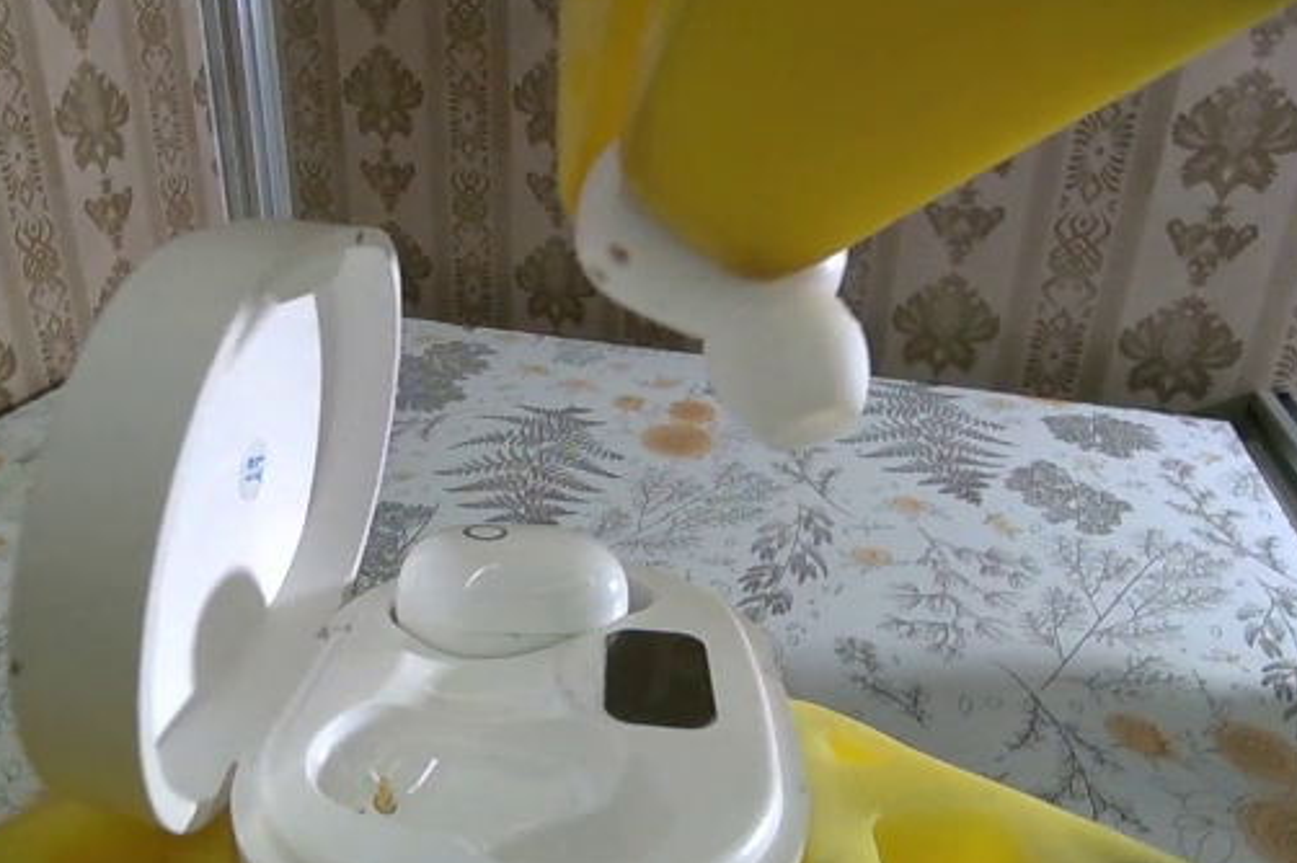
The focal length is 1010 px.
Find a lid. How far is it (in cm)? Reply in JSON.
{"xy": [145, 556], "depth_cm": 5.1}
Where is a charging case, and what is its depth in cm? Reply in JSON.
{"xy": [559, 828], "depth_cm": 6.2}
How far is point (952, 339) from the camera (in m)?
0.69
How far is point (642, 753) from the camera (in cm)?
6.8
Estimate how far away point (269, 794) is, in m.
0.06
